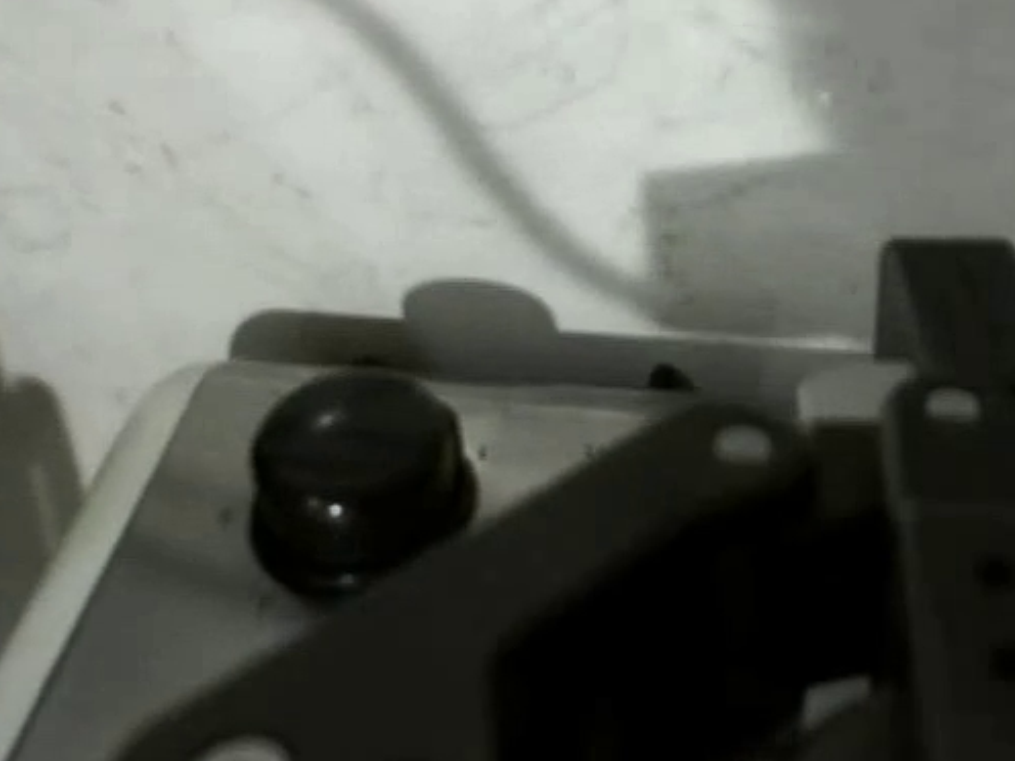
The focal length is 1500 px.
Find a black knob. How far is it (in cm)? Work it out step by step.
Location: (359, 483)
Edges: (249, 512), (463, 441)
Size in pixels = sqrt((463 - 249)^2 + (512 - 441)^2) = 225 px
Real size ≈ 2.8 cm
Distance = focal length * real size / size in pixels = 1500 * 2.8 / 225 = 18.7 cm
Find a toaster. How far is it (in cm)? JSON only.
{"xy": [150, 663], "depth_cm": 18.5}
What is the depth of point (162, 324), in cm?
25.9
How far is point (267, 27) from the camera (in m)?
0.216
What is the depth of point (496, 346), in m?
0.251
